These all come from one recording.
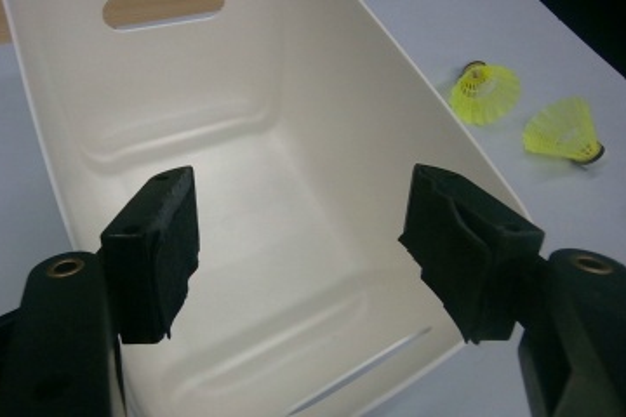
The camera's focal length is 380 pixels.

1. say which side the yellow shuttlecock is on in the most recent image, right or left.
right
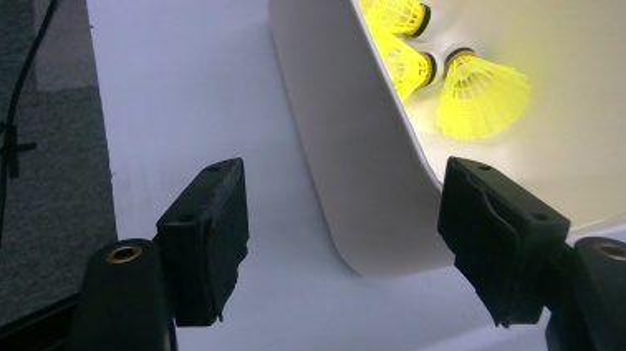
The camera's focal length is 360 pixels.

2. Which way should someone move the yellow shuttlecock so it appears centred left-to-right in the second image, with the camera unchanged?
left
